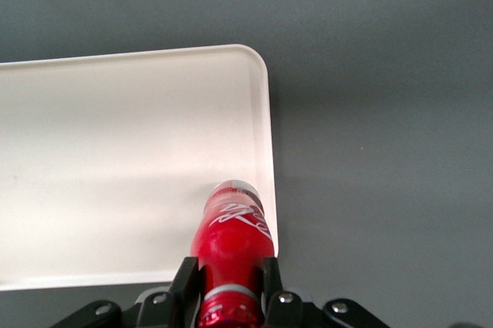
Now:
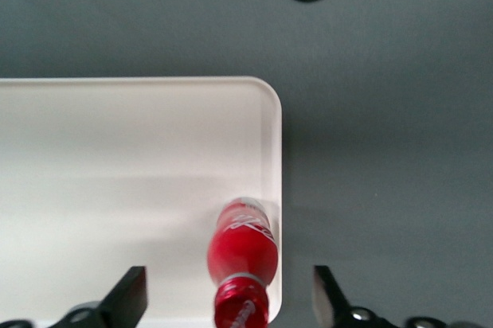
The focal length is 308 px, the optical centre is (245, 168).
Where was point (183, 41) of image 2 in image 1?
[173, 15]
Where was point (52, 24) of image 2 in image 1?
[54, 8]
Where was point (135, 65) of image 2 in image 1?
[132, 41]
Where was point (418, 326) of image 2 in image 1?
on the gripper
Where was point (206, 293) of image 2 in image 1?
hidden
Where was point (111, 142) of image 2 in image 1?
[115, 114]
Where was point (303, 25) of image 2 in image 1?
out of view
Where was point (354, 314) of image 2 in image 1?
on the gripper
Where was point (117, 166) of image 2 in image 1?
[122, 135]
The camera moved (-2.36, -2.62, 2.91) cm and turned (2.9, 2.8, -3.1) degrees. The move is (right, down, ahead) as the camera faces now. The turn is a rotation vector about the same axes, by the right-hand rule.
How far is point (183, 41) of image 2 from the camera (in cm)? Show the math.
Same point in image 1: (173, 15)
Lens distortion: small
Without the rotation = (173, 15) rotated by (-2.9, -2.8, 3.1) degrees = (167, 28)
Shift in x = 167 − 183 = -16 px
Pixels from centre = 167 − 245 = -78 px
Depth = (focal length × move right − pixels from centre × move ahead) / shift = (308 × (-2.36) − (-78) × 2.91) / (-16) = (-726.88 − (-226.98)) / (-16) = -499.9 / (-16) = 31.2 cm
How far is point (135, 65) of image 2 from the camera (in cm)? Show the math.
Same point in image 1: (132, 41)
Lens distortion: small
Without the rotation = (132, 41) rotated by (-2.9, -2.8, 3.1) degrees = (124, 50)
Shift in y = 50 − 65 = -15 px
Pixels from centre = 50 − 168 = -118 px
Depth = (focal length × move down − pixels from centre × move ahead) / shift = (308 × (-2.62) − (-118) × 2.91) / (-15) = (-806.96 − (-343.38)) / (-15) = -463.58 / (-15) = 30.9 cm
